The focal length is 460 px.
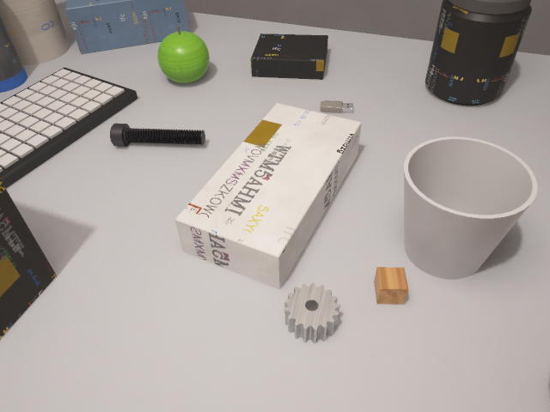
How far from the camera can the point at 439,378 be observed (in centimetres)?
30.7

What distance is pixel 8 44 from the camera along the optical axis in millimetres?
575

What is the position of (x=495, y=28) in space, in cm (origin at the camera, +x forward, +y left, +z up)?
(46.6, -21.8, 17.6)

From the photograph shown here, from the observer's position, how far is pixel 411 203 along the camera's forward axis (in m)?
0.33

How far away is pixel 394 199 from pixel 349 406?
0.651 feet

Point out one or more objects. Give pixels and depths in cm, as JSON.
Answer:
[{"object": "gear", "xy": [314, 319], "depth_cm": 31.9}, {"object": "box", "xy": [271, 193], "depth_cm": 38.0}, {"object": "cup", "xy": [464, 189], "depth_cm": 37.8}, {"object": "USB stick", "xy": [335, 106], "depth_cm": 52.8}]

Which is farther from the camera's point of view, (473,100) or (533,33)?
(533,33)

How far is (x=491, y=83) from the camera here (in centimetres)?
51.0

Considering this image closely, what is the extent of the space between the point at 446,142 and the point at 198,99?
1.036ft

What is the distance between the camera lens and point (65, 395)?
30.4 centimetres

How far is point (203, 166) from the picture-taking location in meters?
0.47

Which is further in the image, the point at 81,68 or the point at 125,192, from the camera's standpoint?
the point at 81,68

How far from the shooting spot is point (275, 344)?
0.33 meters

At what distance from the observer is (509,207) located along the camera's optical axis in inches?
13.56

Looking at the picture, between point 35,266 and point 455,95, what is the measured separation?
45.5 cm

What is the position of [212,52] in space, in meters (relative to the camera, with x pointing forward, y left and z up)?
(0.653, 0.088, 0.217)

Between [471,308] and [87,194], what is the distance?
1.158 ft

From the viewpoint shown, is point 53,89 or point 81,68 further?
point 81,68
